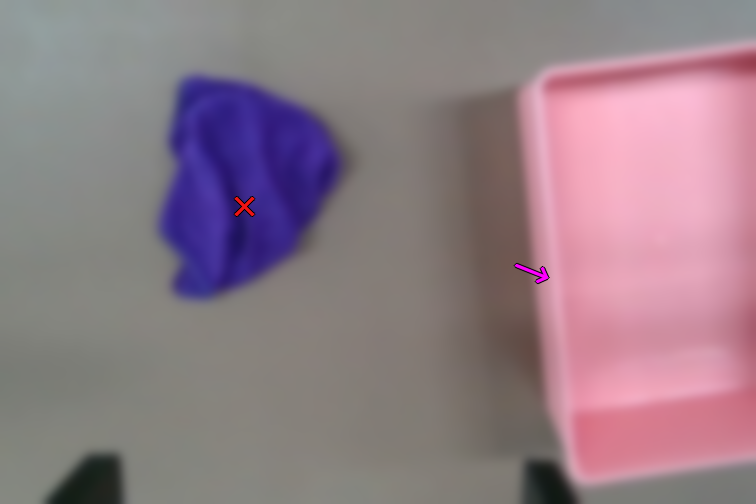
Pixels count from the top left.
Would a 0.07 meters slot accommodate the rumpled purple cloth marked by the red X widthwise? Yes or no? no
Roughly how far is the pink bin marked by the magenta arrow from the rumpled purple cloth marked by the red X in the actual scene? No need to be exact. 0.25 meters
